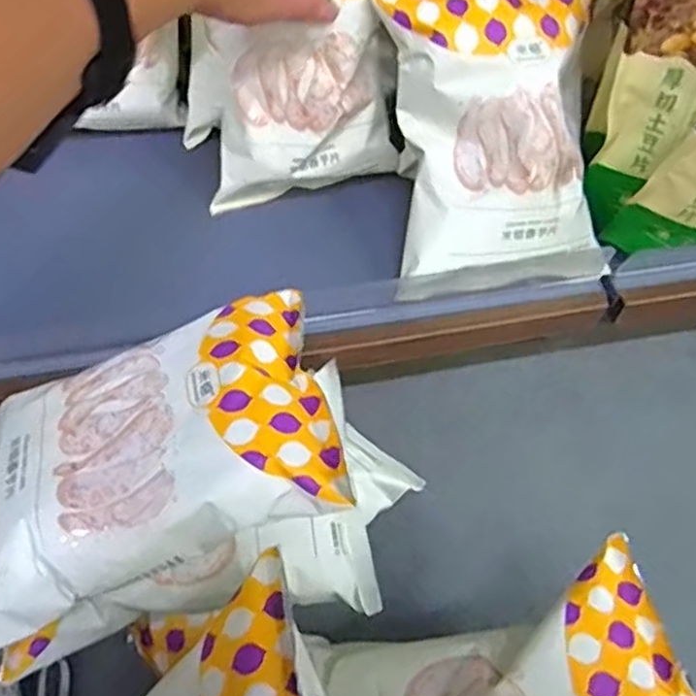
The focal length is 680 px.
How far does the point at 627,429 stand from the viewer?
599 millimetres

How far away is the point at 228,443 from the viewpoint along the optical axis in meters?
0.35

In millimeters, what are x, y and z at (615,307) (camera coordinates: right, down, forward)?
(208, -32, 535)

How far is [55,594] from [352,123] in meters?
0.38

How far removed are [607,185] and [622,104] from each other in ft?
0.20

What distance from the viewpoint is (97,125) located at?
1.851 ft

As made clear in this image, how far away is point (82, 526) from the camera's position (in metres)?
0.35

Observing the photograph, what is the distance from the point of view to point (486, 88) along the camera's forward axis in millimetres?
439

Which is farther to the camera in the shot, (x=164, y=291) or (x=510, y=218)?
(x=164, y=291)

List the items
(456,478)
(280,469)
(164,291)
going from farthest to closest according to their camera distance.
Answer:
1. (164,291)
2. (456,478)
3. (280,469)

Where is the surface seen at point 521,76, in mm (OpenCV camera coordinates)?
(109, -171, 429)

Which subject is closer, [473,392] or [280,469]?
[280,469]

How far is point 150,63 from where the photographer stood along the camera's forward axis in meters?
0.55

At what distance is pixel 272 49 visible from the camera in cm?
46.4

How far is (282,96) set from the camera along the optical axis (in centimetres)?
48.7

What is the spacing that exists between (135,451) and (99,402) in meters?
0.05

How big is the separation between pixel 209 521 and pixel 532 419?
34.4 centimetres

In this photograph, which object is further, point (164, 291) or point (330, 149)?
point (164, 291)

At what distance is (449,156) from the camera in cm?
47.3

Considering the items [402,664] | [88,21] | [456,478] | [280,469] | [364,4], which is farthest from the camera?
[456,478]

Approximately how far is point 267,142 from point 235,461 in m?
0.26

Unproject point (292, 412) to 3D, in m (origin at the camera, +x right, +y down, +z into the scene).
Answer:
(-0.030, 0.034, 0.367)

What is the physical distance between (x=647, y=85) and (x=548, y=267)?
139 millimetres
